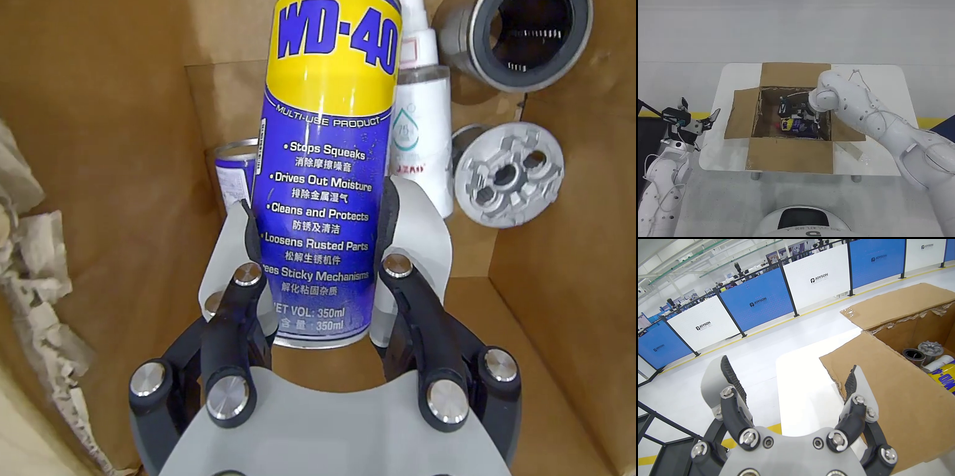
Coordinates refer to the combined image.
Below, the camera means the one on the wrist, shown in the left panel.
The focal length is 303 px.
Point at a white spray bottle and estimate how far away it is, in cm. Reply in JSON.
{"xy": [421, 125], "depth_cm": 16.5}
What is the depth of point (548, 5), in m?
0.123
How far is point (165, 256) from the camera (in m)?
0.164
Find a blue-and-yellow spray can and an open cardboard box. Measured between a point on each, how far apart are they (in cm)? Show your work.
Blue-and-yellow spray can: at (329, 125), depth ≈ 12.3 cm
Open cardboard box: at (592, 188), depth ≈ 13.6 cm
Gap across the image ≈ 12.8 cm
Depth gap = 13.6 - 12.3 = 1.3 cm
Total distance = √(gap across the image² + depth gap²) = √(12.8² + 1.3²) = 12.9 cm
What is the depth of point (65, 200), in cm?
10.9
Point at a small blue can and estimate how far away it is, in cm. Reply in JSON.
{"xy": [235, 168], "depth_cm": 17.1}
